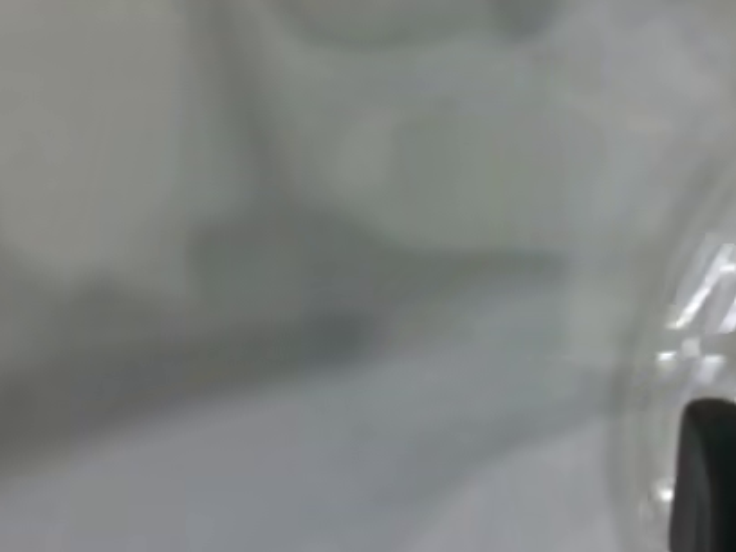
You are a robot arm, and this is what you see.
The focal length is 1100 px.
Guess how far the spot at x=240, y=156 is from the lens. About 11.1 centimeters.
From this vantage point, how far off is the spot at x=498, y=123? About 13.6 centimeters.
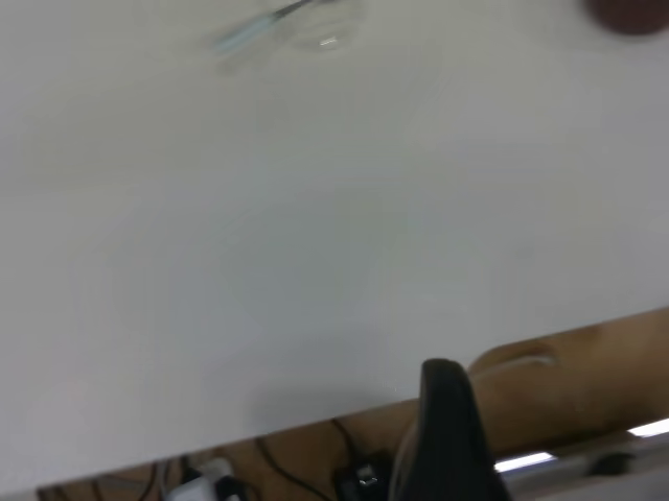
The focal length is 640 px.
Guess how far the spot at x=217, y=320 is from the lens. About 52.1 centimeters.
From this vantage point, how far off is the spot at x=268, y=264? About 52.7 centimeters.
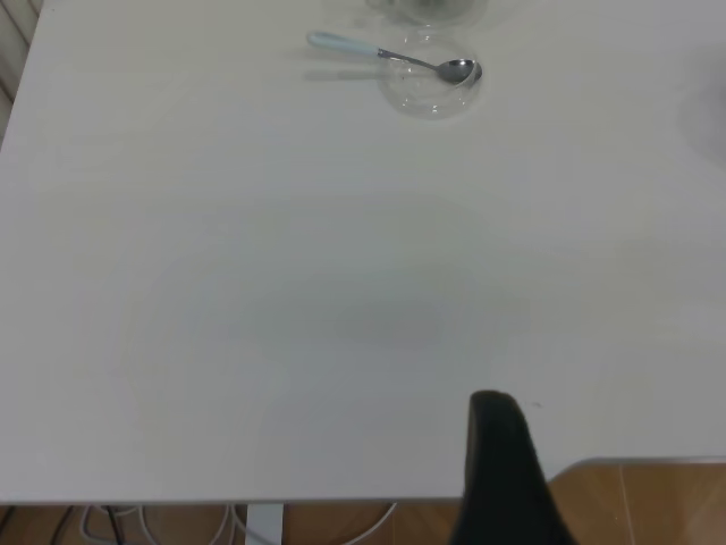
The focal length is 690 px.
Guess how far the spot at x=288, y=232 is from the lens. About 53.0 centimeters.
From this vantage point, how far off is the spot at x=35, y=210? About 54.2 centimeters.
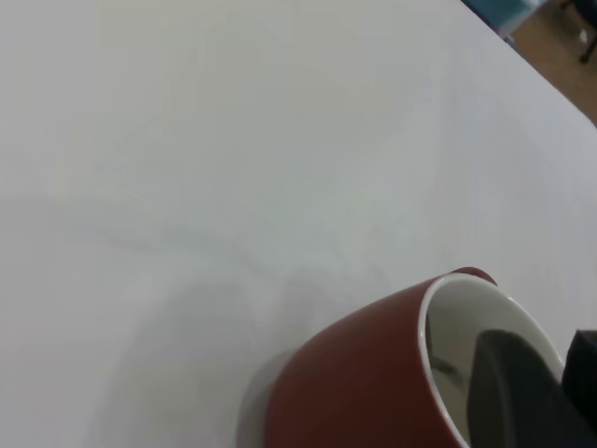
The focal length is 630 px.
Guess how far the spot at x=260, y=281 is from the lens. About 28.5 centimeters.
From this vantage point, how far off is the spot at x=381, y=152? About 40.9 centimeters.
